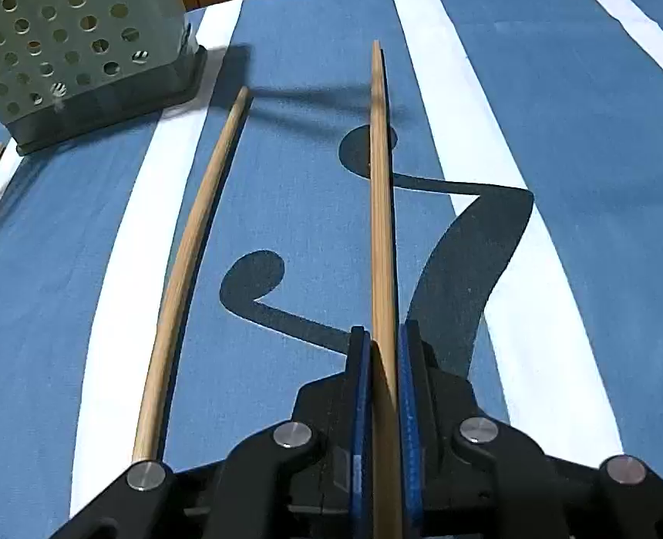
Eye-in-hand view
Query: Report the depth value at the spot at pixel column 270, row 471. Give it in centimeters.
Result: About 7.0 cm
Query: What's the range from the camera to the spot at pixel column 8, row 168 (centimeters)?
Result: About 24.0 cm
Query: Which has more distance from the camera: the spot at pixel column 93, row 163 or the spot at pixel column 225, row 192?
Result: The spot at pixel column 93, row 163
